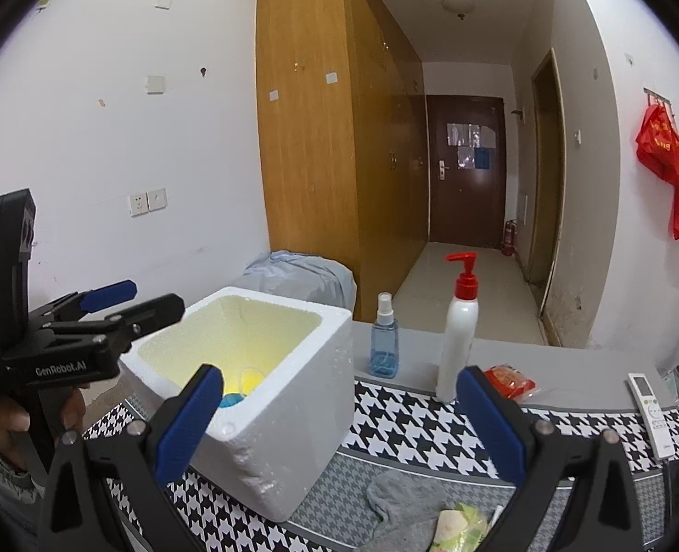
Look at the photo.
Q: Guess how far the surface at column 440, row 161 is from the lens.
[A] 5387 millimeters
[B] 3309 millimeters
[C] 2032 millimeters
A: [B]
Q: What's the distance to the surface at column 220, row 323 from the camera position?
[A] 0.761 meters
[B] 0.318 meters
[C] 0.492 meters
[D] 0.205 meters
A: [B]
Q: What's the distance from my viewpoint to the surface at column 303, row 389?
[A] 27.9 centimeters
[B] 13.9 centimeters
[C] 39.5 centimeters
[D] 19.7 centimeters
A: [D]
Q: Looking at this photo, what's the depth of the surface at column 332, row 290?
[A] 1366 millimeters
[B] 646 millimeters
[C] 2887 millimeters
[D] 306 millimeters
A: [A]
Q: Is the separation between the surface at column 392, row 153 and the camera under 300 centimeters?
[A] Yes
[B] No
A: [A]
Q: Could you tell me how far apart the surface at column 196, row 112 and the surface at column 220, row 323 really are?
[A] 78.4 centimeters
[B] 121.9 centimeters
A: [B]
